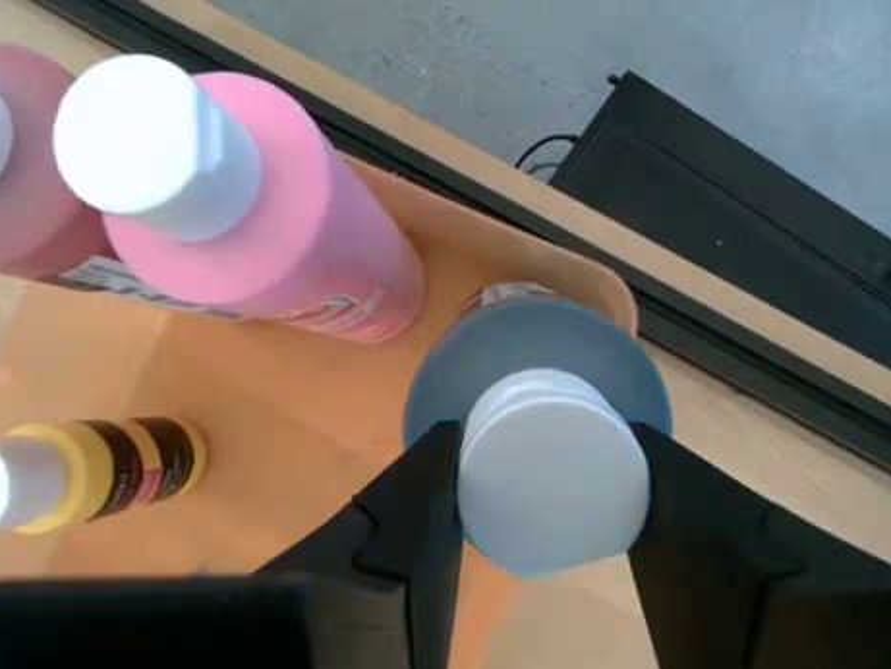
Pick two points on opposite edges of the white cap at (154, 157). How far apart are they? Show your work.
Physical size ≈ 2.6 cm
Edge pixels: (126, 214), (194, 79)
Apparent size = √((194 − 126)² + (214 − 79)²) = 151 px
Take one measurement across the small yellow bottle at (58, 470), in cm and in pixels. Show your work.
Physical size ≈ 3.2 cm
Edge pixels: (54, 423), (65, 527)
Apparent size = √((65 − 54)² + (527 − 423)²) = 105 px
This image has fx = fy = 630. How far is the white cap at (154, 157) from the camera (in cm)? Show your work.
Distance from the camera = focal length × physical size ÷ apparent size = 630 × 2.6 ÷ 151 = 10.8 cm
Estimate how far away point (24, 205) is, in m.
0.130
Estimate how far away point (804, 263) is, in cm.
59.2
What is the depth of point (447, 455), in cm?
9.0
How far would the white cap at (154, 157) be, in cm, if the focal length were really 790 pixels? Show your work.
Distance from the camera = focal length × physical size ÷ apparent size = 790 × 2.6 ÷ 151 = 13.6 cm
